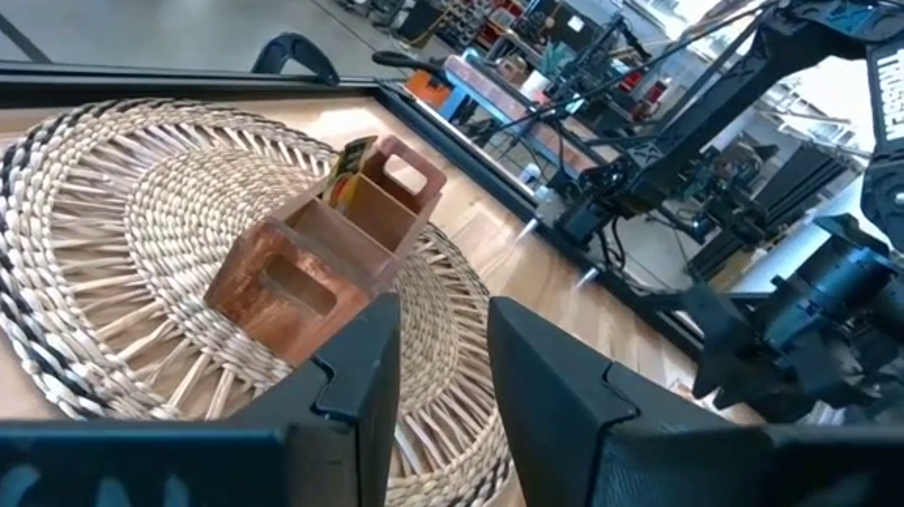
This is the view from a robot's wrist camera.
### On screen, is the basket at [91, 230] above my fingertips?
Yes.

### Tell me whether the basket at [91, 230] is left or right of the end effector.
Left.

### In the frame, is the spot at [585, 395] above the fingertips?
No.

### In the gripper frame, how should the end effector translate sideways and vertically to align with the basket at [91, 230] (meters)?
It's 0.184 meters to the left and 0.037 meters down.

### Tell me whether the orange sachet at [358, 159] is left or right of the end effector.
Left.

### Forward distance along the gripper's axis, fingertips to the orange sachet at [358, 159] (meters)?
The orange sachet at [358, 159]: 0.281 meters.

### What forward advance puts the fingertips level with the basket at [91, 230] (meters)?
Still 0.162 meters.

